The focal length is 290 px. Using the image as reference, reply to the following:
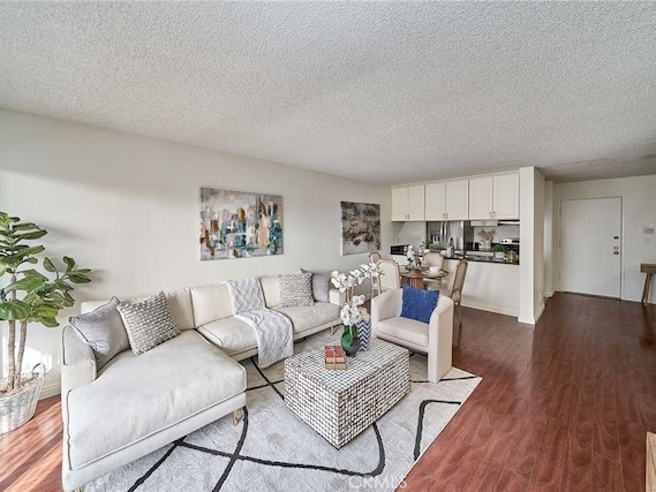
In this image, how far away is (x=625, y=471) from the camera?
68.4 inches

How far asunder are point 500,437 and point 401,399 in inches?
27.4

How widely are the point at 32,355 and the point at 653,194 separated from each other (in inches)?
349

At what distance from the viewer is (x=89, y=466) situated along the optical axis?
1477 millimetres

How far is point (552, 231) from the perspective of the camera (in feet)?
19.1

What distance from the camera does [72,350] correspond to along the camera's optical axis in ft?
6.43

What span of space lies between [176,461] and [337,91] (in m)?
2.60

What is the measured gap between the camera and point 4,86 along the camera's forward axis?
191 cm

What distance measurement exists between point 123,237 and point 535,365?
14.3 feet

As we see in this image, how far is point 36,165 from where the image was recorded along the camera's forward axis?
2.38 m

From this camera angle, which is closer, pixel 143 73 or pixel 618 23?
pixel 618 23

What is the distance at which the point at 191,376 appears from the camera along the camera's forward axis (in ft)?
6.35

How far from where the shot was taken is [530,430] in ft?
6.81

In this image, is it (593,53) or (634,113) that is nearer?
(593,53)

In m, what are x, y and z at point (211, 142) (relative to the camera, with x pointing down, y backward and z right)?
(-1.14, -3.15, -1.28)

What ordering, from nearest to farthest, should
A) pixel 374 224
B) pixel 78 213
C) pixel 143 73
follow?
pixel 143 73 → pixel 78 213 → pixel 374 224

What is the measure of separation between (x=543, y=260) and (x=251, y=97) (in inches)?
239

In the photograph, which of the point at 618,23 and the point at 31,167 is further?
the point at 31,167

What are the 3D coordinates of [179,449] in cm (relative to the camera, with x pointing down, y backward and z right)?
(132, -185, -96)

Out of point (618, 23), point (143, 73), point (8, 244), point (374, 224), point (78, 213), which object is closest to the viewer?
point (618, 23)

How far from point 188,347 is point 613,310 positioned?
645cm

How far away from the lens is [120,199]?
2.82 metres

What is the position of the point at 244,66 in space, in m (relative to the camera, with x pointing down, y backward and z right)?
(-1.05, -1.69, -0.49)
